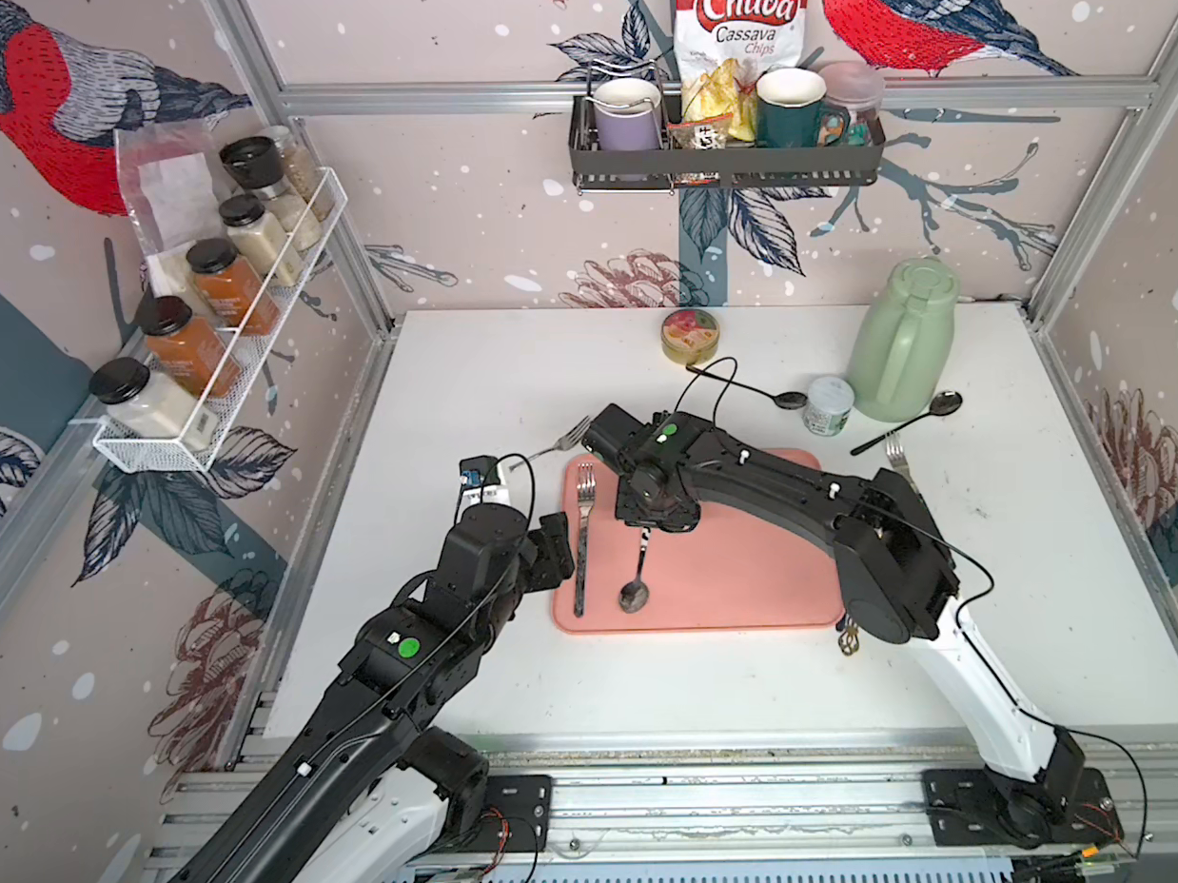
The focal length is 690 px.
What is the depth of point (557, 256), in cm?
120.3
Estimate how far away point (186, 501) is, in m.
0.795
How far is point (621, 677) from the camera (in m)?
0.841
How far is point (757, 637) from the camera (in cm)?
86.9
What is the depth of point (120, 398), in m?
0.595
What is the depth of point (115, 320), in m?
0.702
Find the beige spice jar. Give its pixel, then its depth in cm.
(259, 241), 77.4 cm
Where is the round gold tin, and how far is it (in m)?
(689, 338), 1.158 m
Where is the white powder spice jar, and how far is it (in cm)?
(142, 404), 61.2 cm
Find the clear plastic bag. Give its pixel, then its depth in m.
(175, 211), 0.720 m
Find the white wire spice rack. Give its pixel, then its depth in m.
(171, 423), 0.634 m
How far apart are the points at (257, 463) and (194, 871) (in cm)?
59.8
